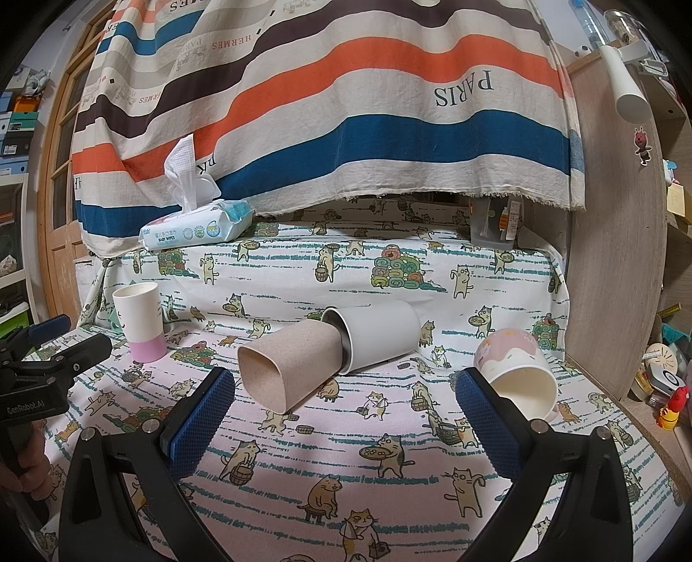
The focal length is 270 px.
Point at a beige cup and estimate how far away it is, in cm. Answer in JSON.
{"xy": [286, 363], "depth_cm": 23.3}
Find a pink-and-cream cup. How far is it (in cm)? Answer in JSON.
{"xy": [510, 359], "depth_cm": 19.4}
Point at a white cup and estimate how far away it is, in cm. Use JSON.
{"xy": [138, 301], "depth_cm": 27.5}
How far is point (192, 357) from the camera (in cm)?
33.1
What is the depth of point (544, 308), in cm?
36.6
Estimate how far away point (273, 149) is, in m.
0.381
